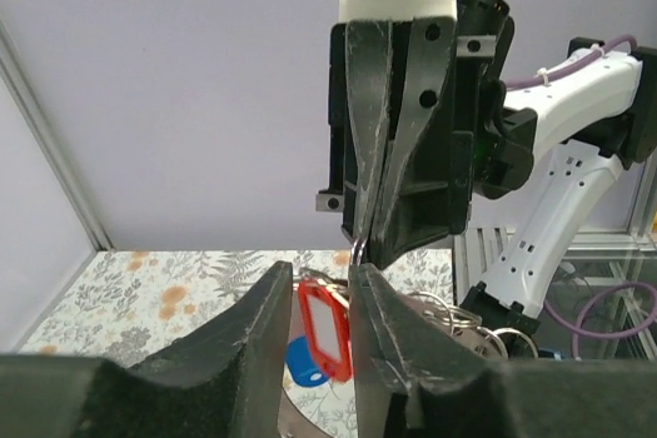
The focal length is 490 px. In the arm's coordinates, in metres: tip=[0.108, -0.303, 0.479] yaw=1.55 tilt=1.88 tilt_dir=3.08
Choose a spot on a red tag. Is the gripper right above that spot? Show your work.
Red tag: at (324, 318)
Where the gripper would land: (330, 343)
Error right in the image ≈ -0.001 m
Error up in the image ≈ 0.008 m
Image right, in the arm's axes = (cos(yaw), sin(yaw)) = (cos(1.55), sin(1.55)) = (0.021, 1.000)
Image up, in the arm's axes = (-sin(yaw), cos(yaw)) = (-1.000, 0.021)
Move = error right · image right + error up · image up = -0.001 · (0.021, 1.000) + 0.008 · (-1.000, 0.021) = (-0.008, -0.001) m
New position = tip + move = (0.108, -0.303) + (-0.008, -0.001) = (0.100, -0.304) m
Length of the move = √((-0.008)² + (-0.001)²) = 0.008 m
Lined up (within 0.02 m)? 0.008 < 0.02, so yes
